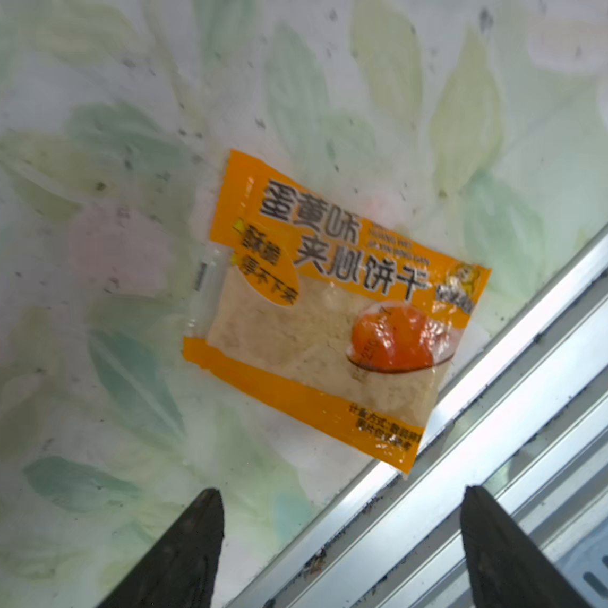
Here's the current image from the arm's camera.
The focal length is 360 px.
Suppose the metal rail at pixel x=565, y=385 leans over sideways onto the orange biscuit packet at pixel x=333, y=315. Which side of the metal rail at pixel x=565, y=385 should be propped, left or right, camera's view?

left

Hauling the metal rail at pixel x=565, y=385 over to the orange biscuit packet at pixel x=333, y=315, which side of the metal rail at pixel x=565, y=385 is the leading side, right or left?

left

